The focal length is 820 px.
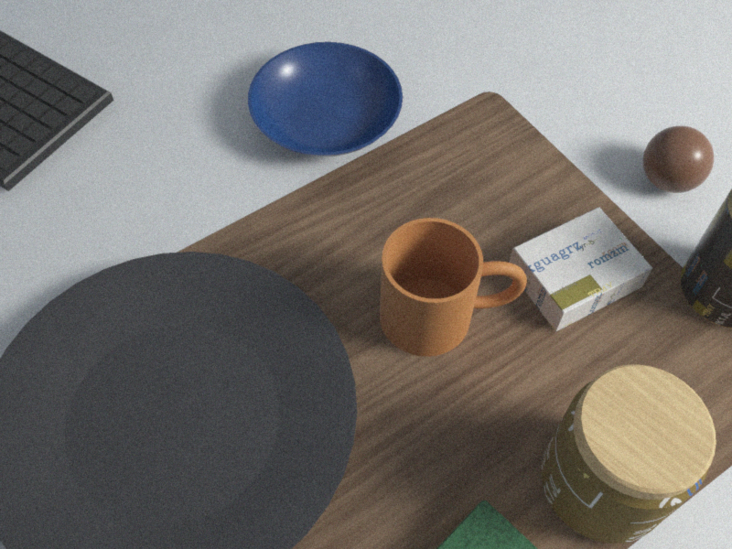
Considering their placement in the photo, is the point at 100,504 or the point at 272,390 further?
the point at 272,390

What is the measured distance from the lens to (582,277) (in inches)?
24.90

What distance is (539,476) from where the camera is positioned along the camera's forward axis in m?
0.58

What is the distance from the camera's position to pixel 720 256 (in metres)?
0.59

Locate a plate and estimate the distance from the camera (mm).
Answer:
(173, 411), 599 mm

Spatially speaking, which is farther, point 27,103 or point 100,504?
point 27,103

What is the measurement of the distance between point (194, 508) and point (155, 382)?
0.10 m

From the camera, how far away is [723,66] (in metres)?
0.80

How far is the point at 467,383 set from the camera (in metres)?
0.62

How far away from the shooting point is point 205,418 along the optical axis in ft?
1.96

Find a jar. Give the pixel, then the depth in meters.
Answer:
[628,453], 0.480 meters

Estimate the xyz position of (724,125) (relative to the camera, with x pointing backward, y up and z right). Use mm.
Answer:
(-758, 137, 330)

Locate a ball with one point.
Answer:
(678, 159)

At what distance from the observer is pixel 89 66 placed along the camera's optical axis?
0.79 m

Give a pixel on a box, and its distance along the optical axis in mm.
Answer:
(579, 268), 637 mm

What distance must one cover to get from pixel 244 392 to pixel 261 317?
61 millimetres

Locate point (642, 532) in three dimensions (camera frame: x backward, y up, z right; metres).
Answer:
(-0.535, -0.168, 0.180)

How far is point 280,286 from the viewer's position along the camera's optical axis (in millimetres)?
637

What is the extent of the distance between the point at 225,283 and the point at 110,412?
0.13 meters

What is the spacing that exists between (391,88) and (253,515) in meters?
0.40

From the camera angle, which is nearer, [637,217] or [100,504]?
[100,504]
